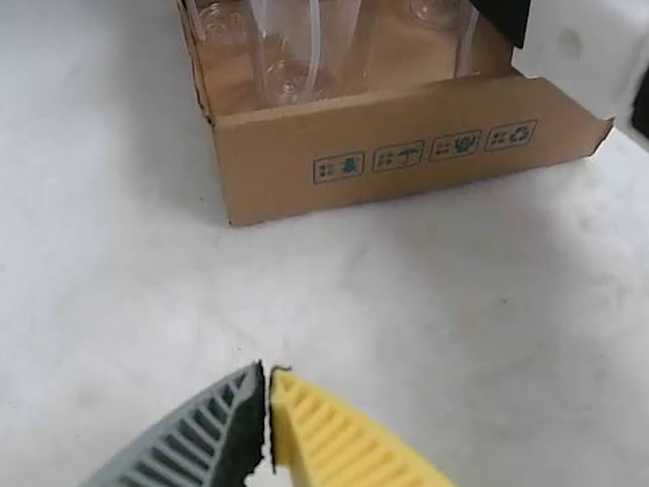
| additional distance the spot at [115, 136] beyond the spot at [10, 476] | 0.095 metres. |
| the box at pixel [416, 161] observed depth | 0.246 metres. |
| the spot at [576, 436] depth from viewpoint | 0.202 metres. |
